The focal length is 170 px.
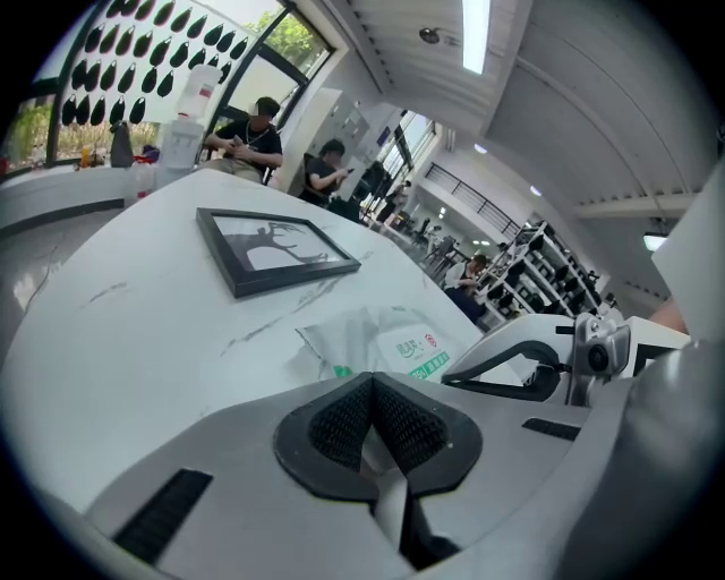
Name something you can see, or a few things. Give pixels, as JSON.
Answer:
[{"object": "pack", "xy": [398, 346]}]

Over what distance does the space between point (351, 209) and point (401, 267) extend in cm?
154.8

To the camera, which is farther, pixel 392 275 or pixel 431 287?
pixel 431 287

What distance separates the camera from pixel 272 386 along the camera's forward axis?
0.089 meters

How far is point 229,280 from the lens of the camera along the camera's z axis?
11.6cm

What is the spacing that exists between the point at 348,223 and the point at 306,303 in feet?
1.495

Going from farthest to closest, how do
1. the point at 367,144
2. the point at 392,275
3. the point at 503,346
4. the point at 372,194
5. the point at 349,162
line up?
the point at 372,194 > the point at 367,144 > the point at 349,162 > the point at 392,275 > the point at 503,346

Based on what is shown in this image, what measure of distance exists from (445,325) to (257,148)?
1827 mm

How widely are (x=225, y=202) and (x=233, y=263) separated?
0.644 ft

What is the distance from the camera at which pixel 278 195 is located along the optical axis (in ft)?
1.296

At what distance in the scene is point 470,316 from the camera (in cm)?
164.6

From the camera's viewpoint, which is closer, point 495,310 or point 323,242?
point 323,242

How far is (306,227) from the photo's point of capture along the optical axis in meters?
0.302

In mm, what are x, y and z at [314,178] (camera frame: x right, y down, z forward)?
(-548, -1122, 1517)

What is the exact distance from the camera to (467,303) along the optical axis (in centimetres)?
176.2

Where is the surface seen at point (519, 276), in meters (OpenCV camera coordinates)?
(1.990, -0.156, 1.825)

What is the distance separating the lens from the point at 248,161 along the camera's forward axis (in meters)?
1.053

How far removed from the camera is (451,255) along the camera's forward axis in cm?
370.6
